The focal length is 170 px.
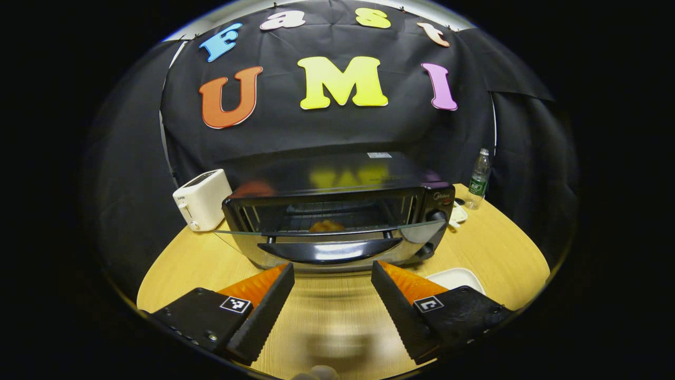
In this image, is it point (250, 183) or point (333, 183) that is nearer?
point (333, 183)

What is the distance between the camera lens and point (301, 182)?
0.230 m

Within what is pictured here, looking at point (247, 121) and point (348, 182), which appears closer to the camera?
point (348, 182)

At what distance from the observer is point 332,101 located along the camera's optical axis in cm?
51.9

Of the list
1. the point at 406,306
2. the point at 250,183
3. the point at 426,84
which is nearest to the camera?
the point at 406,306

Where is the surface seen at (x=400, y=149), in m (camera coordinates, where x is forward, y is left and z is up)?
(0.606, -0.255, 0.199)

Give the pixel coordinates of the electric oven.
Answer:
(337,221)

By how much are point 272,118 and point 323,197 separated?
1.640ft

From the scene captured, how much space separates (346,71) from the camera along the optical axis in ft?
1.538

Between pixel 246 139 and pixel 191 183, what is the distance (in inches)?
10.89

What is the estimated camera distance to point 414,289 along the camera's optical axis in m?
0.087

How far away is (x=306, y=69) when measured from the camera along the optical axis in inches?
17.85

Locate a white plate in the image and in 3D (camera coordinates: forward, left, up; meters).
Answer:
[456, 278], at (0.217, -0.229, -0.182)

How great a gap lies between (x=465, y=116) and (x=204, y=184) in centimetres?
108.4

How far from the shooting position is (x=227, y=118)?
0.494 metres

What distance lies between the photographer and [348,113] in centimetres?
53.9

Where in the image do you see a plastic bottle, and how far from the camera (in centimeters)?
[479,179], 35.9 centimeters

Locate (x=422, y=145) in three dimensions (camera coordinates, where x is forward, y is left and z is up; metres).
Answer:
(0.605, -0.357, 0.224)

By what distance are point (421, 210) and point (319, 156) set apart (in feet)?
1.510

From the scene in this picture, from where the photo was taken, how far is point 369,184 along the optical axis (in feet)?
0.672

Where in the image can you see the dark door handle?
(337,250)

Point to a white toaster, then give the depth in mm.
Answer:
(202, 199), 360 mm
